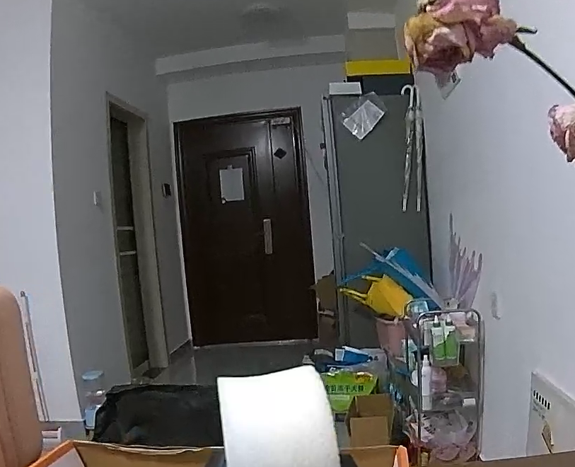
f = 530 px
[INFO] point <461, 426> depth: 1.9 m
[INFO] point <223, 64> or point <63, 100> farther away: point <223, 64>
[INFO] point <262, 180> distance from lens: 4.9 m
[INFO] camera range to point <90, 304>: 3.0 m
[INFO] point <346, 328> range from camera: 3.0 m
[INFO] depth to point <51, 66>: 2.7 m
